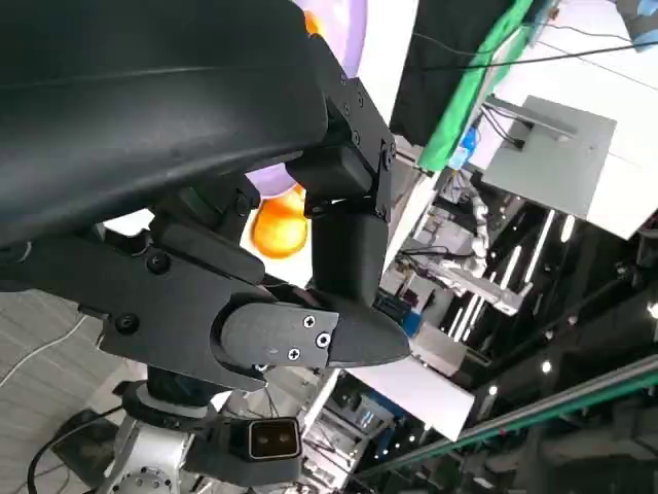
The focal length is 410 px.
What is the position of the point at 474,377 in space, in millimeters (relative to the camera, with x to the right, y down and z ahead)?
(1504, 1387, 4337)

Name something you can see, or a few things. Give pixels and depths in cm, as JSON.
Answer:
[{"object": "bread", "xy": [280, 230], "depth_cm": 46.2}]

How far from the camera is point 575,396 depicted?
2.831 meters

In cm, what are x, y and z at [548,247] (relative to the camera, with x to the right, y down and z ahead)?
(202.8, -1.0, 381.7)

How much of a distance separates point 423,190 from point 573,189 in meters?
0.472

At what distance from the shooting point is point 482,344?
4.351 meters

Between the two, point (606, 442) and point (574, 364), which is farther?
point (574, 364)

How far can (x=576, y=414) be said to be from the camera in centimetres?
292.6

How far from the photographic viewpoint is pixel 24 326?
1.100 metres

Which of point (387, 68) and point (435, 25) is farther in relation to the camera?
point (435, 25)

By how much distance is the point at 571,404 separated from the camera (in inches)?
113.75

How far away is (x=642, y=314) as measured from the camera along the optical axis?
2.616 m

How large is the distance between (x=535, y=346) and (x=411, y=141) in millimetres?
3409

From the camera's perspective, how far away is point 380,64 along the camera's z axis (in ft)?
1.976

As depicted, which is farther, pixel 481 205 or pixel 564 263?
pixel 564 263

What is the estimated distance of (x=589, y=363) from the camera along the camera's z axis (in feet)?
10.234

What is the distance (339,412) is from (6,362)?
3.496m

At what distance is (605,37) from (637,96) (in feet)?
1.020
